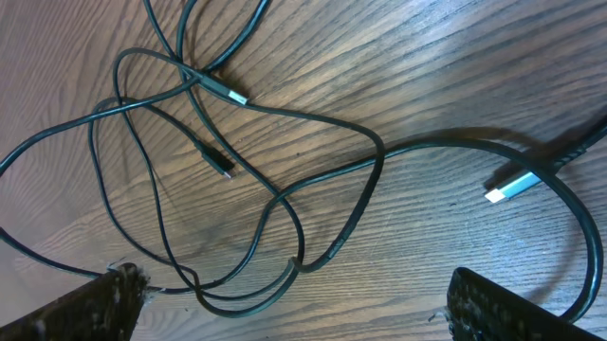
1. Tell me: pixel 150,114 or pixel 489,296, which is nearer the camera?
pixel 489,296
2. Need depth of pixel 391,82 from the camera. (in centimeters) No need to be exact. Spell it out.
sixteen centimetres
3. Camera-to-pixel 274,313 range? (in centimeters) No need to be exact. Spell it out.
twenty-nine centimetres
